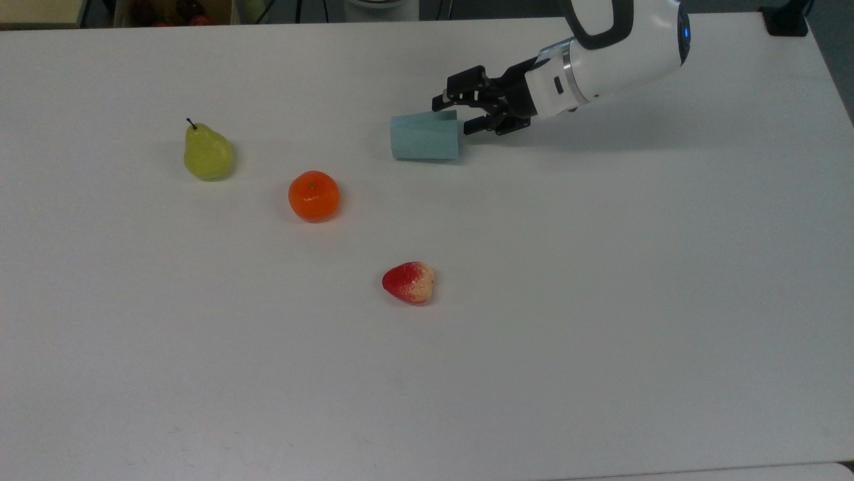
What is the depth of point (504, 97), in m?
0.841
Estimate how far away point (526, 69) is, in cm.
80.0
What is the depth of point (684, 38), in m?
0.693
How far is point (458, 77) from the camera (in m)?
0.834
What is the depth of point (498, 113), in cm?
87.7
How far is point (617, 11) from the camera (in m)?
0.685
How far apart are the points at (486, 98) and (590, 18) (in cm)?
19.0
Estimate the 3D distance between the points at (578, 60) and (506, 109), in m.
0.144
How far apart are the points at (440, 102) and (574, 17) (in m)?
0.231
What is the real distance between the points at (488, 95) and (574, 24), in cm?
16.1
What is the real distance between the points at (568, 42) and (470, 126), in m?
0.224
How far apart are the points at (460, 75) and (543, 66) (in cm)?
13.6
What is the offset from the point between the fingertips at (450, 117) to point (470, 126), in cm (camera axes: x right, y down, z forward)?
3.2, 1.0, 2.1
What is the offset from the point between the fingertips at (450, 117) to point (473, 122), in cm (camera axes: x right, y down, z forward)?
3.8, 0.4, 2.0
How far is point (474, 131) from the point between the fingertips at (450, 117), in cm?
4.6
